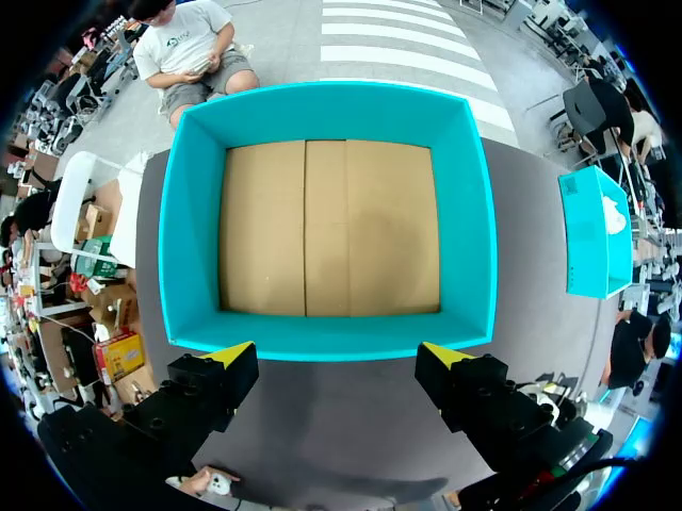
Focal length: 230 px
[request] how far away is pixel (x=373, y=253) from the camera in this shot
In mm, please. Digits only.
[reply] 333
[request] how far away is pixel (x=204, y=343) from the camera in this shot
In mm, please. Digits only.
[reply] 202
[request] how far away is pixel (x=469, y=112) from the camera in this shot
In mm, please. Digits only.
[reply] 199
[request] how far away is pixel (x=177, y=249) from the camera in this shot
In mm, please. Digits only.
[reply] 226
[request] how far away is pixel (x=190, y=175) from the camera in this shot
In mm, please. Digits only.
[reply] 240
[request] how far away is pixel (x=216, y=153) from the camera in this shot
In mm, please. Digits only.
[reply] 300
